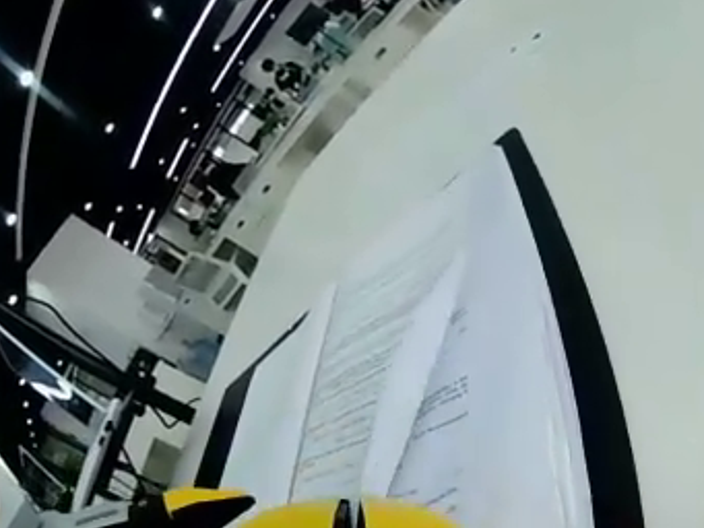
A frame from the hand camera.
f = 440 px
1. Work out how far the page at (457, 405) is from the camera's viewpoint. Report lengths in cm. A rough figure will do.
17
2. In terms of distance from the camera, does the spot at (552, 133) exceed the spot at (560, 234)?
Yes
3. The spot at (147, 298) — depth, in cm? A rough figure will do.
391
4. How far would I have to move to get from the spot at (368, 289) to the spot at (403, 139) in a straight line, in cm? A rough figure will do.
27
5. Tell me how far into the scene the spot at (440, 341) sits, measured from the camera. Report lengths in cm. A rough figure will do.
22
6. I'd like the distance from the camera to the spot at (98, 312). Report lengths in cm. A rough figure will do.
398
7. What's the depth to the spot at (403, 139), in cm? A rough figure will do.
53
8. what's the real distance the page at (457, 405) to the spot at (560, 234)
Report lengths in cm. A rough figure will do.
10
